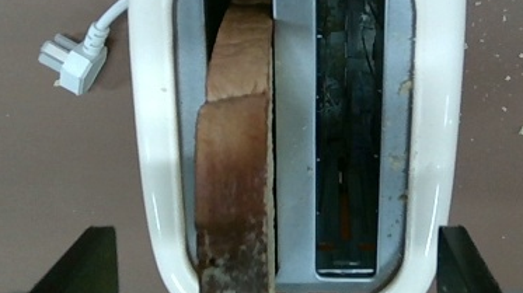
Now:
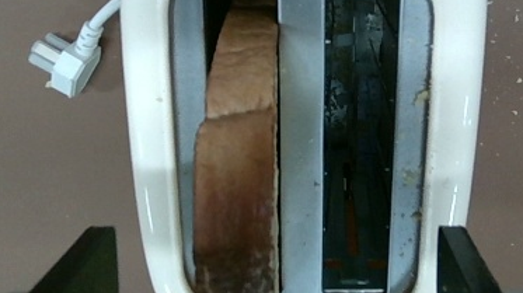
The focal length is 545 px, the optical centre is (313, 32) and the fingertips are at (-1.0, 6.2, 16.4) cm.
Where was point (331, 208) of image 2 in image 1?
[326, 197]
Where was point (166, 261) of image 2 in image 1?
[170, 244]
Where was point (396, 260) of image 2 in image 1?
[384, 240]
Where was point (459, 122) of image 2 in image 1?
[441, 110]
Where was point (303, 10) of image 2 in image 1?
[296, 7]
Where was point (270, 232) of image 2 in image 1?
[263, 200]
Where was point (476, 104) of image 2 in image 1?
[457, 94]
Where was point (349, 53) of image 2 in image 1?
[343, 51]
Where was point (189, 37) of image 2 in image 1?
[192, 32]
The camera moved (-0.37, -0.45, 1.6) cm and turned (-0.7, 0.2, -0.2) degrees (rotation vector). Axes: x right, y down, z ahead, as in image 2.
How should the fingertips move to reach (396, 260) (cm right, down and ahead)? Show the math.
Same point in image 1: (384, 240)
Lens distortion: small
Without the rotation = (384, 240) rotated by (0.7, -0.2, 0.2) degrees = (381, 233)
Shift in y = 233 - 260 = -27 px
Pixels from centre = 233 - 32 = 201 px
Depth = (focal length * move down - pixels from centre * move ahead) / shift = (545 * (-0.45) - 201 * 1.6) / (-27) = (-245.25 - 321.6) / (-27) = -566.85 / (-27) = 21.0 cm
Right of the camera = (x - centre x) * depth / focal length = (396 - 313) * 21.0 / 545 = 3.2 cm
Down from the camera = (y - centre y) * depth / focal length = (260 - 32) * 21.0 / 545 = 8.8 cm
From the fingertips = (right, down, depth) - fingertips = (3.2, 8.8, 21.0) - (-1.0, 6.2, 16.4) = (4.2, 2.6, 4.6) cm
Between the fingers? no
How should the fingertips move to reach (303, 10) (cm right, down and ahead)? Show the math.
Same point in image 1: (296, 7)
Lens distortion: small
Without the rotation = (296, 7) rotated by (0.7, -0.2, 0.2) degrees = (294, 0)
Shift in y = 0 - 10 = -10 px
Pixels from centre = 0 - 32 = -32 px
Depth = (focal length * move down - pixels from centre * move ahead) / shift = (545 * (-0.45) - (-32) * 1.6) / (-10) = (-245.25 - (-51.2)) / (-10) = -194.05 / (-10) = 19.4 cm
Right of the camera = (x - centre x) * depth / focal length = (303 - 313) * 19.4 / 545 = -0.4 cm
Down from the camera = (y - centre y) * depth / focal length = (10 - 32) * 19.4 / 545 = -0.8 cm
From the fingertips = (right, down, depth) - fingertips = (-0.4, -0.8, 19.4) - (-1.0, 6.2, 16.4) = (0.6, -7.0, 3.0) cm
Between the fingers? no
